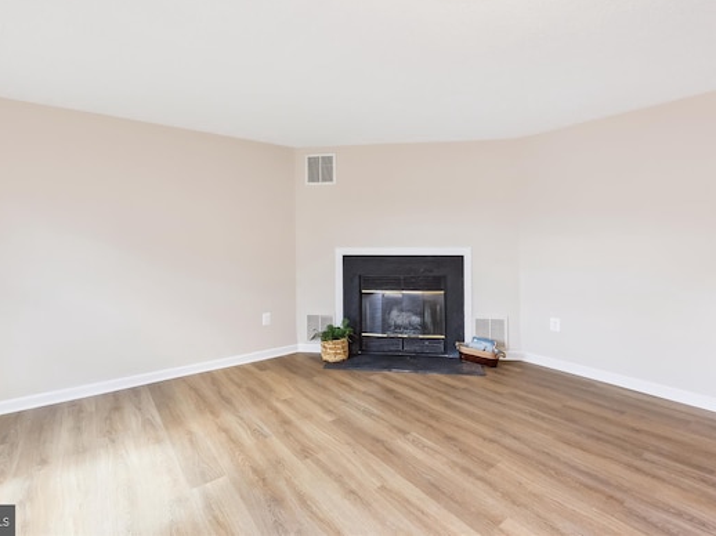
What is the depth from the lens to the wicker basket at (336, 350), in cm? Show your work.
Opposite edges: (320, 350), (349, 350)
Actual size parallel to the image plane: about 28.0 cm
Apparent size = 349 - 320 = 29 px
Focal length: about 330 px
Distance from the camera = focal length * actual size / apparent size = 330 * 28.0 / 29 = 318.6 cm
